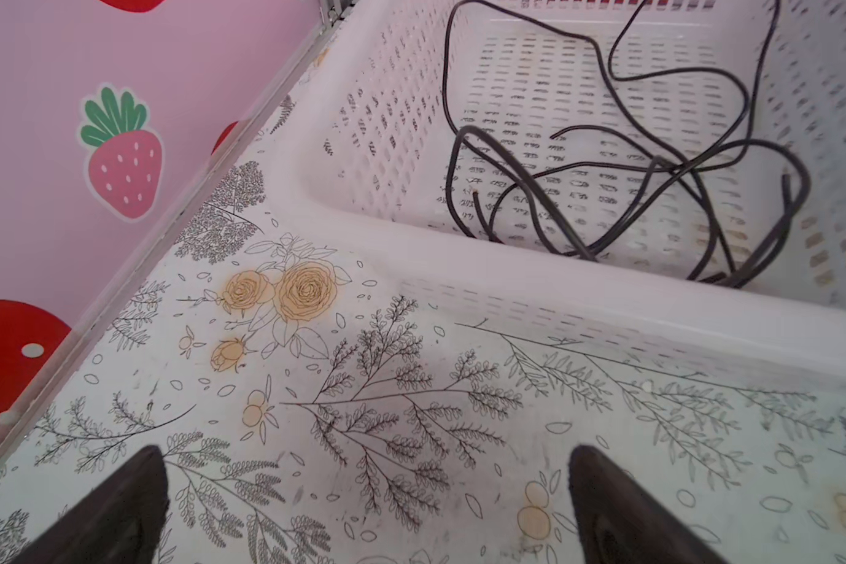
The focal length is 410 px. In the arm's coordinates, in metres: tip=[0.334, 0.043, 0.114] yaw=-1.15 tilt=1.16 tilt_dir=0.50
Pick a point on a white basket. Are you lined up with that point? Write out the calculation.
White basket: pixel (361, 185)
Spot straight below the gripper: (409, 528)
Gap right in the picture ≈ -0.011 m
Gap up in the picture ≈ 0.133 m
Picture right, in the arm's axes = (cos(yaw), sin(yaw)) = (cos(-1.15), sin(-1.15)) = (0.408, -0.913)
Picture up, in the arm's axes = (-sin(yaw), cos(yaw)) = (0.913, 0.408)
Move = gap right · picture right + gap up · picture up = -0.011 · (0.408, -0.913) + 0.133 · (0.913, 0.408) = (0.117, 0.064) m
Target = tip + move = (0.334, 0.043) + (0.117, 0.064) = (0.451, 0.107) m
Length of the move = √(0.117² + 0.064²) = 0.133 m
Lined up (within 0.02 m)? 0.133 ≥ 0.02, so no
